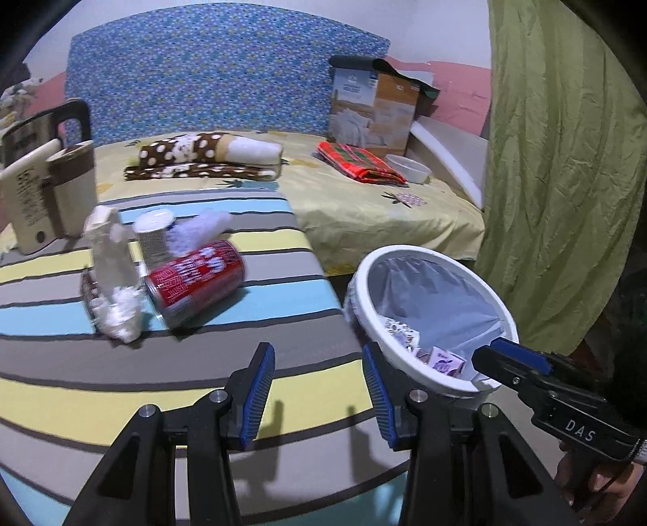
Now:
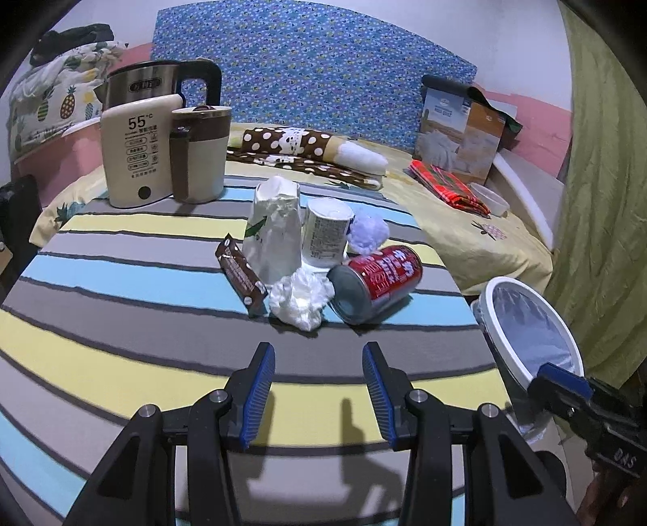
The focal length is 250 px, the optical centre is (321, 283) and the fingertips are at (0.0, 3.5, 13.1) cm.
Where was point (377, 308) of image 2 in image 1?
[182, 313]
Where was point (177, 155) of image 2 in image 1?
[49, 201]
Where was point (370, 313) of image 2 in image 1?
[175, 319]
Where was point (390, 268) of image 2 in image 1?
[189, 269]
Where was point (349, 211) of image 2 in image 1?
[168, 218]
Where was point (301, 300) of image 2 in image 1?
[115, 316]
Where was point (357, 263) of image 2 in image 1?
[154, 272]
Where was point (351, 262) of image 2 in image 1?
[151, 272]
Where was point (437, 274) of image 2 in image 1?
[289, 259]
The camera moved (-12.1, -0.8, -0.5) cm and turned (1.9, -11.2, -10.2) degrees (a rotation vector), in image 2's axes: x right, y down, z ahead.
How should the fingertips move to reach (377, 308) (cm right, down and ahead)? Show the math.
Match in image 1: (182, 313)
Lens distortion: too large to triangulate
Estimated depth ≈ 19.3 cm
Right of the camera ≈ 4.5 cm
Down from the camera ≈ 2.0 cm
Offset = (right, down, depth) - fingertips = (4.5, 2.0, 19.3) - (0.0, 3.5, 13.1) = (4.5, -1.5, 6.2) cm
If I closed now, would that point be between the fingertips? no
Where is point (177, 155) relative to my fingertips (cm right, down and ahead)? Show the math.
Match in image 1: (49, 201)
Lens distortion: too large to triangulate
Estimated depth ≈ 22.5 cm
Right of the camera ≈ -16.6 cm
Down from the camera ≈ -14.8 cm
Offset = (right, down, depth) - fingertips = (-16.6, -14.8, 22.5) - (0.0, 3.5, 13.1) = (-16.6, -18.3, 9.4) cm
If I closed now, would that point be between the fingertips? no
